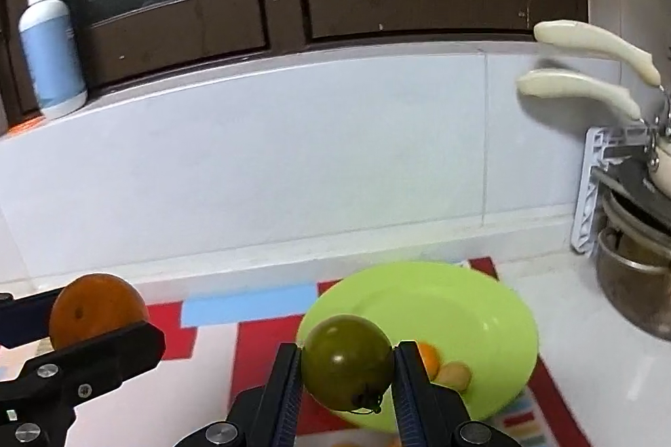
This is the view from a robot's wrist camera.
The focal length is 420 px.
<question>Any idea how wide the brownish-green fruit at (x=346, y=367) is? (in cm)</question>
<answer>2.5</answer>
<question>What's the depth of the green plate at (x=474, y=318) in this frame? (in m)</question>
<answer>0.396</answer>
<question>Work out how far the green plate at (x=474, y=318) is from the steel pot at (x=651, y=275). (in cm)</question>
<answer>18.6</answer>
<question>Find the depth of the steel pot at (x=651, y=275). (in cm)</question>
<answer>32.0</answer>
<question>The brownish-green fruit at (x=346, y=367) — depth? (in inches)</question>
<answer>4.2</answer>
